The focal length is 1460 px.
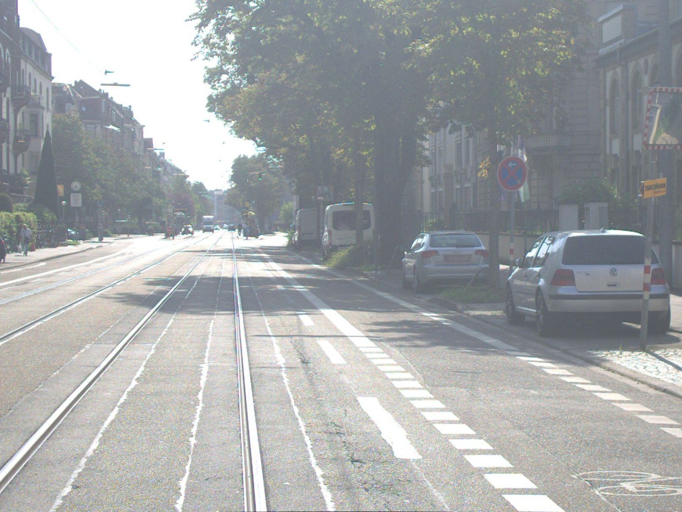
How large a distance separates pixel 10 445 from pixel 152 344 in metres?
8.01

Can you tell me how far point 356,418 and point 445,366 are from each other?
4150mm

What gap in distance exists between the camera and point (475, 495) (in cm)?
825

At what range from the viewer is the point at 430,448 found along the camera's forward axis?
9947 mm

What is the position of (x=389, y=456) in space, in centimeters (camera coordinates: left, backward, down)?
(-32, -950, 129)

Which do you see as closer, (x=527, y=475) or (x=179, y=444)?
(x=527, y=475)

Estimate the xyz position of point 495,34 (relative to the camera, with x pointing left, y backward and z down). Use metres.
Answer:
(-3.11, -29.52, -4.44)

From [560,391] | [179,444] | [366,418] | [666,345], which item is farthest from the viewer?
[666,345]

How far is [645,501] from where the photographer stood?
812 cm

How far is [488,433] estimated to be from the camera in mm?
10583

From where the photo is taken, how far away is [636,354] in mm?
16944

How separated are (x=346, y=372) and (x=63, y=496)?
21.7 ft

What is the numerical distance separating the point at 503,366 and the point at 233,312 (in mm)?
8935

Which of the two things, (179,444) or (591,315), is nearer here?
(179,444)

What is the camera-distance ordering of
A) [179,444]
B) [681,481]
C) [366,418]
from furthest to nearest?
[366,418]
[179,444]
[681,481]

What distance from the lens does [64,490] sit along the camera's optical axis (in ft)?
26.5

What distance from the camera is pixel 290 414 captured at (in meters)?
11.3

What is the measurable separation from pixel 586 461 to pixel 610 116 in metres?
60.5

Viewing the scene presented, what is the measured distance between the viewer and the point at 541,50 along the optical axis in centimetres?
2622

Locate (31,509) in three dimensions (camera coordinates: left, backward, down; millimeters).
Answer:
(1610, -7603, 1309)

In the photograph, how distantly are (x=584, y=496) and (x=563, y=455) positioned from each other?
1.45 m

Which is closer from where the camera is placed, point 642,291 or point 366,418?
point 366,418

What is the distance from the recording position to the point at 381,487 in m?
8.37
